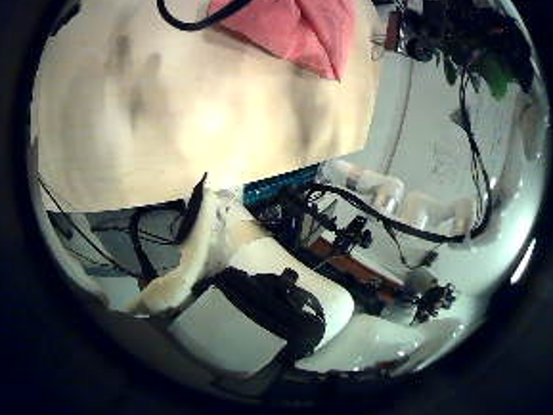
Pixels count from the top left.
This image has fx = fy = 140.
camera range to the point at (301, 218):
27.0 in.
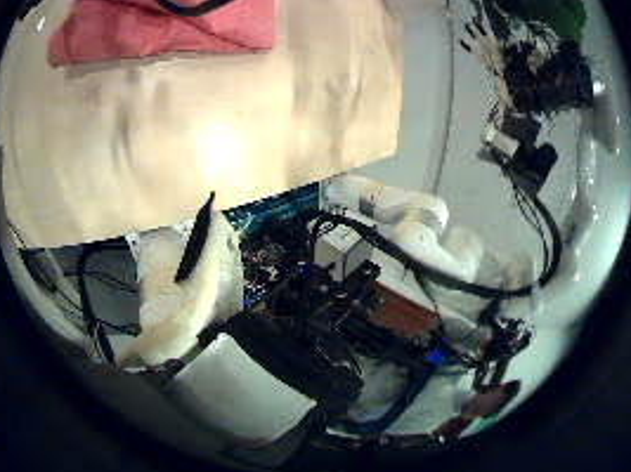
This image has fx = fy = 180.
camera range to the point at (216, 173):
9.6 in.
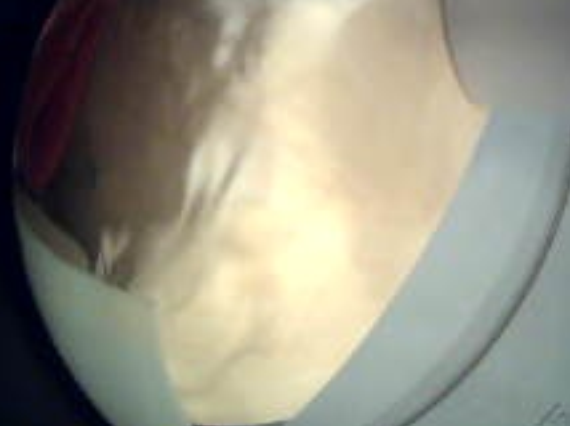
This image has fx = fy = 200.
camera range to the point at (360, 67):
3.2 in.
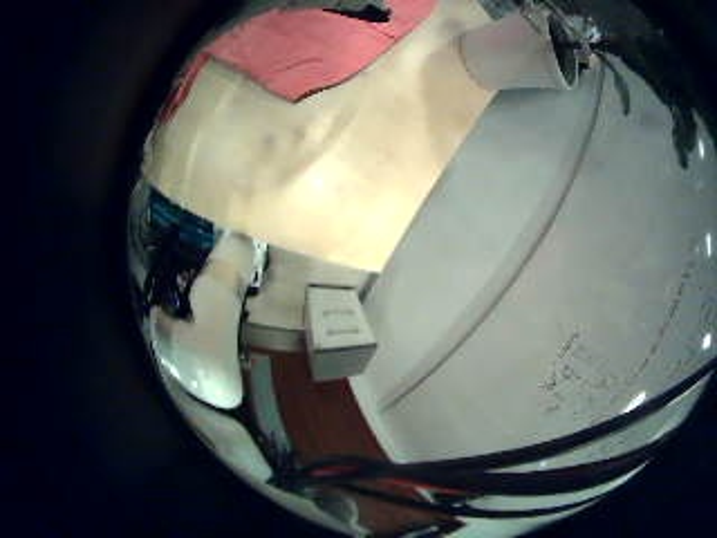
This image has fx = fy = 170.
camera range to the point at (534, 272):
22.7 in.
